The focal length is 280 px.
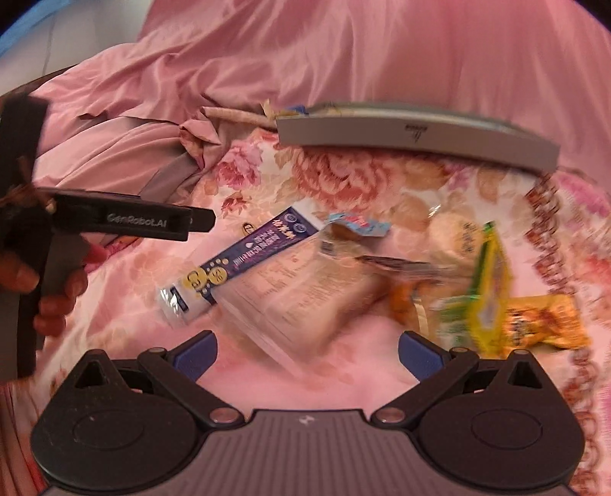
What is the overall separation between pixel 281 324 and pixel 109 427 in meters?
0.142

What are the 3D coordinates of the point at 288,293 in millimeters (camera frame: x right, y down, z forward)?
(-13, 20, 197)

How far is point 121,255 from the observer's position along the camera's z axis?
0.307 m

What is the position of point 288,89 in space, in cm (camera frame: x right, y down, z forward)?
(-3.8, -35.1, 48.5)

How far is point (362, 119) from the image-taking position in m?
0.268

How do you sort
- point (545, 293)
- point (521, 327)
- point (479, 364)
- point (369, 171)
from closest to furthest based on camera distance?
point (479, 364) → point (521, 327) → point (545, 293) → point (369, 171)

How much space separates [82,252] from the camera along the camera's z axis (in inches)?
5.61

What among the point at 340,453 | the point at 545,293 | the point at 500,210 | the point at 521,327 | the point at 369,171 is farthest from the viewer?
the point at 369,171

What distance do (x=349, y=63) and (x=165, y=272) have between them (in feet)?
1.646

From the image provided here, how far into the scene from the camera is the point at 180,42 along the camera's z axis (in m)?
0.529

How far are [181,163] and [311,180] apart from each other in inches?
8.11

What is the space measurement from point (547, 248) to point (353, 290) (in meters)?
0.233

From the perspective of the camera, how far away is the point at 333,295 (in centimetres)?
19.1

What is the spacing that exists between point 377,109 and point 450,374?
0.513 meters

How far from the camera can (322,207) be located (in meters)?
0.336

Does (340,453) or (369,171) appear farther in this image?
(369,171)

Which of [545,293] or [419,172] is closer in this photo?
[545,293]

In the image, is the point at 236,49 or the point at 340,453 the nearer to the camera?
the point at 340,453

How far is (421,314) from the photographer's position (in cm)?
16.3

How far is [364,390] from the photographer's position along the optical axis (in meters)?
0.161

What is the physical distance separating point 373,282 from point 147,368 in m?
0.164

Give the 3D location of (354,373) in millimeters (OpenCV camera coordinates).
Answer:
(31, 70, 173)

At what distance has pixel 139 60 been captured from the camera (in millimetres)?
449
